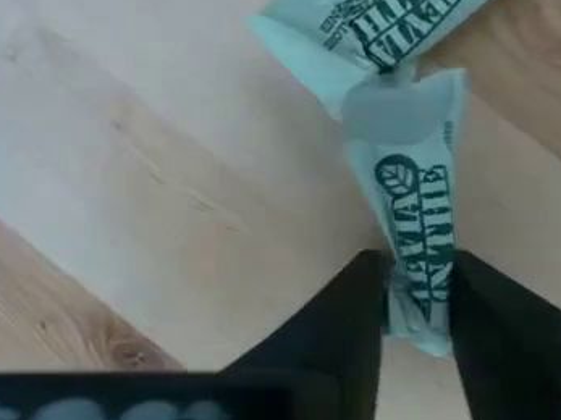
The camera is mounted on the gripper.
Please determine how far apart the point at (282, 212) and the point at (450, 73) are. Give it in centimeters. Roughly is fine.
4 cm
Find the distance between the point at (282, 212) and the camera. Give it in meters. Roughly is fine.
0.11 m
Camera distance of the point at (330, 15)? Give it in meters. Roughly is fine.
0.09 m
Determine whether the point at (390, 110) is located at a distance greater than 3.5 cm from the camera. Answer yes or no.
Yes
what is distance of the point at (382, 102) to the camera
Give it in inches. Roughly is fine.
3 in
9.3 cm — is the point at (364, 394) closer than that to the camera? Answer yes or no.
Yes
